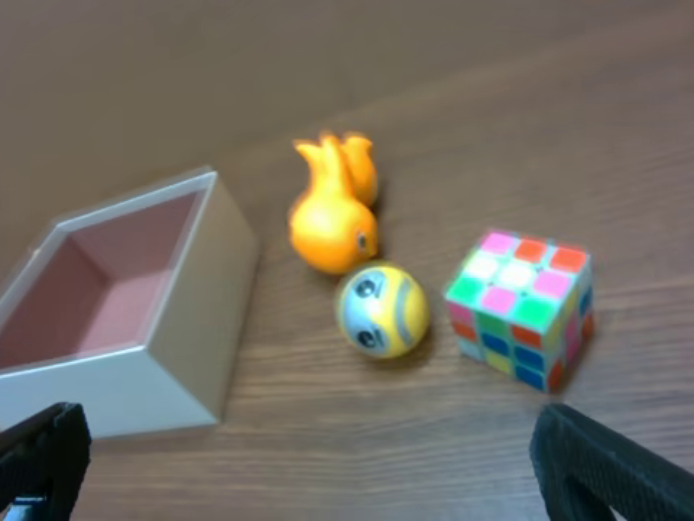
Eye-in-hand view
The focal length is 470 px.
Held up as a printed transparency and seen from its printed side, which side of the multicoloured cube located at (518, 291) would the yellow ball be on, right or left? left
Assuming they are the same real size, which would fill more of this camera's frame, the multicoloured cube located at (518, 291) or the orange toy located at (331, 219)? the multicoloured cube
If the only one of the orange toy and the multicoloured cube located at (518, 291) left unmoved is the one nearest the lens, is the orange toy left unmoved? no
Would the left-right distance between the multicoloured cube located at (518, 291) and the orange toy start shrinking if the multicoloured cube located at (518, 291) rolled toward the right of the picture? no
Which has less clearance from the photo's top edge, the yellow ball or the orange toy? the orange toy
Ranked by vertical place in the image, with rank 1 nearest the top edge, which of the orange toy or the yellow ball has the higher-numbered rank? the yellow ball
